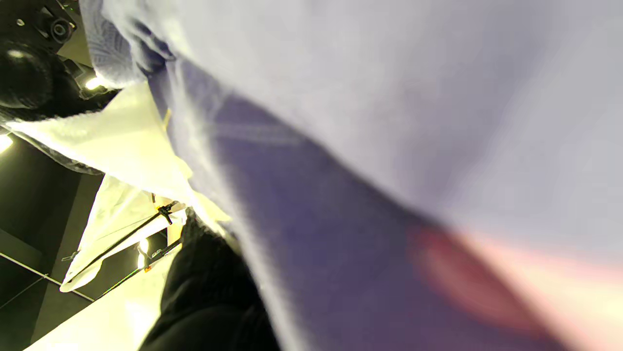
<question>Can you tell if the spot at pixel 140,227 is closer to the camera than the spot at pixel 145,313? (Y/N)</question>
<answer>N</answer>
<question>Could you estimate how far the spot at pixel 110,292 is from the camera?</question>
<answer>888 millimetres</answer>
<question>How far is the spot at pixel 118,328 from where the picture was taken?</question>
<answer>810 millimetres</answer>
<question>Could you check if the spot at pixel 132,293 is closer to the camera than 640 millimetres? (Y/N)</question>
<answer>N</answer>
